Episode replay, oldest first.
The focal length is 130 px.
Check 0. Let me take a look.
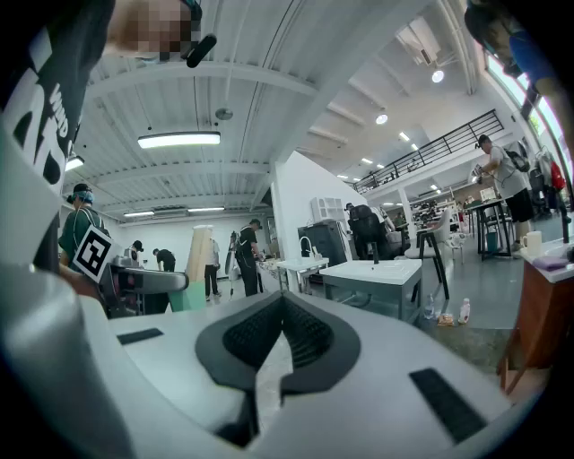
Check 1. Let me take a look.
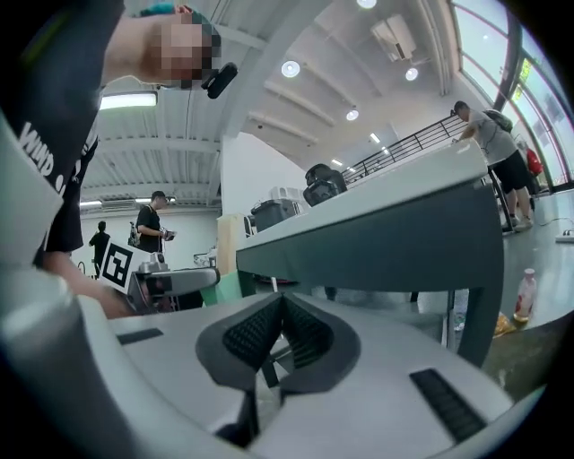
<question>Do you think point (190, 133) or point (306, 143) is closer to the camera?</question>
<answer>Point (190, 133)</answer>
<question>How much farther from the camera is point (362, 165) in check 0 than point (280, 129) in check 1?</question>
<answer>146 cm</answer>
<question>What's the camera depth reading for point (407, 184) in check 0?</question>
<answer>412 cm</answer>
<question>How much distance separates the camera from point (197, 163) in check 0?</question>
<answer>229 cm</answer>
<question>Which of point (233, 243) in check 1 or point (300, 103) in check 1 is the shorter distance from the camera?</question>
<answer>Point (233, 243) in check 1</answer>
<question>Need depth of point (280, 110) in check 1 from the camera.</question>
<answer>445 cm</answer>
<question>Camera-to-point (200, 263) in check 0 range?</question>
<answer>22 cm</answer>
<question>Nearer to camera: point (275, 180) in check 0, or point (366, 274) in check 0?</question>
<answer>Point (366, 274) in check 0</answer>
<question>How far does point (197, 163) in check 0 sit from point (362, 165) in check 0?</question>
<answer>796 cm</answer>
